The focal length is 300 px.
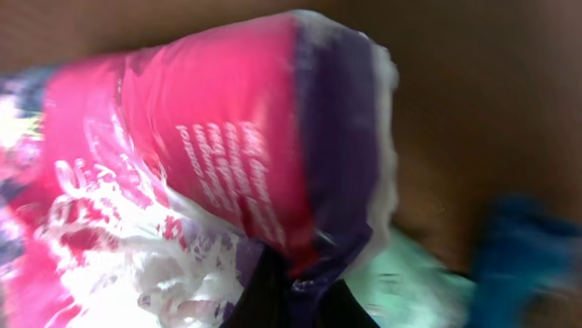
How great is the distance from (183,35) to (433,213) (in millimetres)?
163

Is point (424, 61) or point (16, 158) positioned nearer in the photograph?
point (16, 158)

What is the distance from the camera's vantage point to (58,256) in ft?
0.376

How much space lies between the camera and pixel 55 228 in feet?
0.376

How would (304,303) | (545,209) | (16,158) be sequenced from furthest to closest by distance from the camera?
(545,209) → (16,158) → (304,303)

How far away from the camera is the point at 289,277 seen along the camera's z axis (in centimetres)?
7.2

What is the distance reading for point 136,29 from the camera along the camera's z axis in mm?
135

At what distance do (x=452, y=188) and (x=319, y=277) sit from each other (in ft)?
0.432

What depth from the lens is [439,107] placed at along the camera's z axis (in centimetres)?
16.3

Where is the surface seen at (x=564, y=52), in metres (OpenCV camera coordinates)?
(0.161, -0.064, 0.171)

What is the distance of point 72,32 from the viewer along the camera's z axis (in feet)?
0.431

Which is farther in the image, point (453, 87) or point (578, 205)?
point (578, 205)

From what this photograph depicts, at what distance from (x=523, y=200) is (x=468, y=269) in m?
0.050

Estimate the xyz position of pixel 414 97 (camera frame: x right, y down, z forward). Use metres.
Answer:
(0.068, -0.035, 0.160)

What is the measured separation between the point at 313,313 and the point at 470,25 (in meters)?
0.175

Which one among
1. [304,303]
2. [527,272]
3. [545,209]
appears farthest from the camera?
[545,209]

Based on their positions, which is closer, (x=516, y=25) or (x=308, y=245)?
(x=308, y=245)

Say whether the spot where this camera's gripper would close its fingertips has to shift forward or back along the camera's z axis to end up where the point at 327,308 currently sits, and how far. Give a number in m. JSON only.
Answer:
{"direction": "back", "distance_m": 0.036}

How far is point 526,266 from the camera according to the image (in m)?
0.153

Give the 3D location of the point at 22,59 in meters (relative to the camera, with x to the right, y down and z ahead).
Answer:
(-0.118, -0.046, 0.130)

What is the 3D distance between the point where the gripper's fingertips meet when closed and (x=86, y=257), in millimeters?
78

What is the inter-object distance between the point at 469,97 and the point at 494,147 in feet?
0.111

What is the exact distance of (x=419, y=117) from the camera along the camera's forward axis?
16.1 cm

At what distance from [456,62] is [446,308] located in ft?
0.434

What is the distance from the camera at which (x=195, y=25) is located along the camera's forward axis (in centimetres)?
13.9

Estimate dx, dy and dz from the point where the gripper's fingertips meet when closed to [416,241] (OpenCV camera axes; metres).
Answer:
(0.074, 0.011, 0.075)

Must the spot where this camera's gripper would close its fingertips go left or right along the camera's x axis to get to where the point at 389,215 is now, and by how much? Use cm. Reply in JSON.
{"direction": "right", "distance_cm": 5.7}
